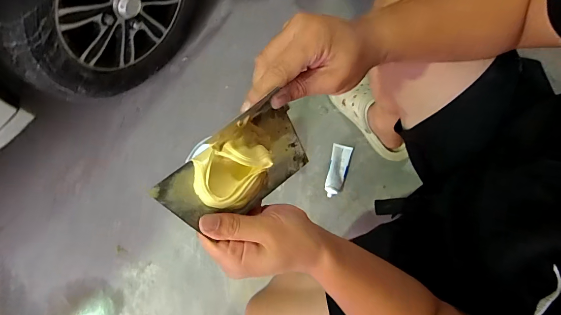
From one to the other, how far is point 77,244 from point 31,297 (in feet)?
0.538

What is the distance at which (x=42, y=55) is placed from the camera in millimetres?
582

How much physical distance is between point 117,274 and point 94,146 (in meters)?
0.349

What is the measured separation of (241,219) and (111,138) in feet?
2.528

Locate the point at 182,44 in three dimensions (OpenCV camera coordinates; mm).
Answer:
(-271, -311, 896)

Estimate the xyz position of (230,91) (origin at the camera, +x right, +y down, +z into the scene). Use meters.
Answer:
(-0.139, -0.183, 0.901)

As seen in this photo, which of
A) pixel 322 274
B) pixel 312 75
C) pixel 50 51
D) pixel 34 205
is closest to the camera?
pixel 312 75

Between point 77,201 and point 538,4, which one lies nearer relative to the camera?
point 538,4

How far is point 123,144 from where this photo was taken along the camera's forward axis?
0.853 meters

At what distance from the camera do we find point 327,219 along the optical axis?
81.6 cm

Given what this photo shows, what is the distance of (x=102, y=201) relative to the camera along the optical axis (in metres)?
0.821

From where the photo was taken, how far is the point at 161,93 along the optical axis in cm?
90.8

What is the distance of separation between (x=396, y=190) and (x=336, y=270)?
544 mm

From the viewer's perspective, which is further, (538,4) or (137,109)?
(137,109)

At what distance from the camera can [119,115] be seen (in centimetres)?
90.7

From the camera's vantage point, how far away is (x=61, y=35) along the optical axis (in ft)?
1.952

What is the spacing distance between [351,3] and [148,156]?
738mm

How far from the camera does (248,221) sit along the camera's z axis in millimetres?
291

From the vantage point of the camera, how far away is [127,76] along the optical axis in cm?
80.3

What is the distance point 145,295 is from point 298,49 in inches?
29.93

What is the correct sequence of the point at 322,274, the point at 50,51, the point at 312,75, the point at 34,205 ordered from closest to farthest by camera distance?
the point at 312,75, the point at 322,274, the point at 50,51, the point at 34,205

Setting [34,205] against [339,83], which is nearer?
[339,83]

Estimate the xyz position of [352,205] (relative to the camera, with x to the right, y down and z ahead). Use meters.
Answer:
(0.192, 0.128, 0.868)
